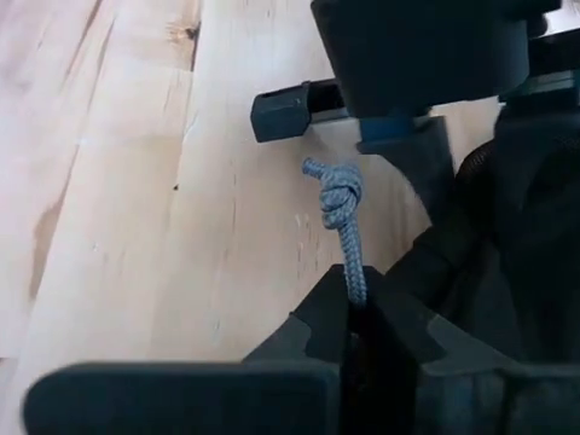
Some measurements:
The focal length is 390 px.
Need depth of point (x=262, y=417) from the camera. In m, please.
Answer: 0.035 metres
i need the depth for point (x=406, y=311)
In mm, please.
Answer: 75 millimetres
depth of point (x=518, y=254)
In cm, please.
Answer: 17.6 centimetres
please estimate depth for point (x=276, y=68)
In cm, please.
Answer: 21.5 centimetres
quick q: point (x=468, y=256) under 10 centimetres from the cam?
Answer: No
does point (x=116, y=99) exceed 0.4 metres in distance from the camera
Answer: No
